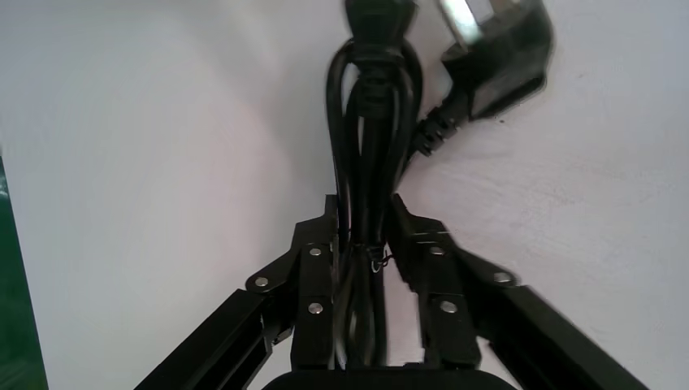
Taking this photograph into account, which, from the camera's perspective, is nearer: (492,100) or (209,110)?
(492,100)

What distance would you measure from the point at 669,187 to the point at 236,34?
0.198 m

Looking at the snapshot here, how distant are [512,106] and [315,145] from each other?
0.090 metres

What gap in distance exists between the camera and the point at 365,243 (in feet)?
0.480

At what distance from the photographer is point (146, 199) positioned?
8.78 inches

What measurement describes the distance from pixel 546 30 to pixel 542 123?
3.6 centimetres

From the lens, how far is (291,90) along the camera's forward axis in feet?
0.569

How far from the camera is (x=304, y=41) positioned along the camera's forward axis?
0.165 metres

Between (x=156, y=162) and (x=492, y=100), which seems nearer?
(x=492, y=100)

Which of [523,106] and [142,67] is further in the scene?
[142,67]

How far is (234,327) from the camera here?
0.087 meters

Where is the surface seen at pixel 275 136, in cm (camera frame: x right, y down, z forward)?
(-3.6, -3.3, 18.3)

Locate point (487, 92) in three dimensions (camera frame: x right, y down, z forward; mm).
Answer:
(52, -39, 128)

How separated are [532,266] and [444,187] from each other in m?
0.052

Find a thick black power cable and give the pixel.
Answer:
(369, 137)

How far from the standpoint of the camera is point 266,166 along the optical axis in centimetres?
18.9

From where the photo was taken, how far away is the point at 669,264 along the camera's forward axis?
5.48 inches

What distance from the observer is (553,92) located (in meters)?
0.137
